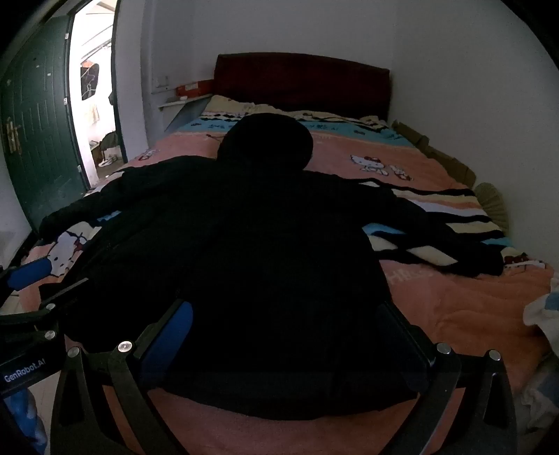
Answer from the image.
For pixel (463, 208) versus pixel (375, 74), the deeper object is pixel (375, 74).
From the viewpoint of this photo, pixel (190, 99) is 1.28 m away.
The picture puts pixel (208, 115) at a depth of 1.35 m.
Out of pixel (354, 85) and pixel (205, 417), closest to the camera is pixel (205, 417).
Looking through the camera, pixel (451, 167) is about 0.78 m away.
The segment joining pixel (354, 85) and pixel (451, 167) has a length of 1.11 m.
